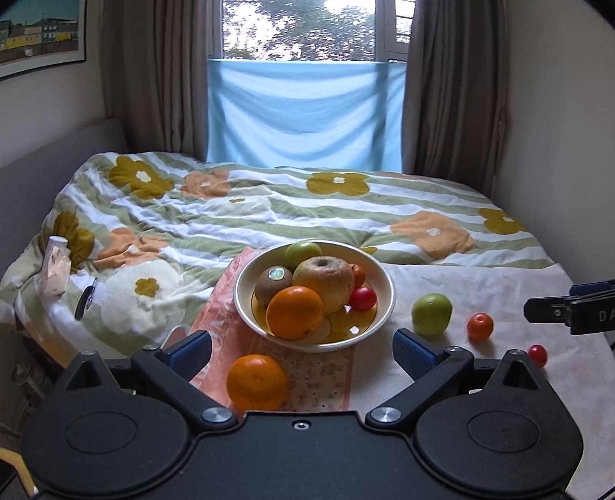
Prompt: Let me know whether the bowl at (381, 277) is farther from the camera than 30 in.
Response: No.

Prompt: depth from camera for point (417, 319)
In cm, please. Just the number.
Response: 31.4

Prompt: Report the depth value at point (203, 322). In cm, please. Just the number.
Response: 33.2

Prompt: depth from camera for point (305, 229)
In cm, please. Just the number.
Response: 90.8

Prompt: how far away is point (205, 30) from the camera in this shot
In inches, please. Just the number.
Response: 41.9

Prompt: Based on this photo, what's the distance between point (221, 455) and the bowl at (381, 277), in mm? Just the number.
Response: 349

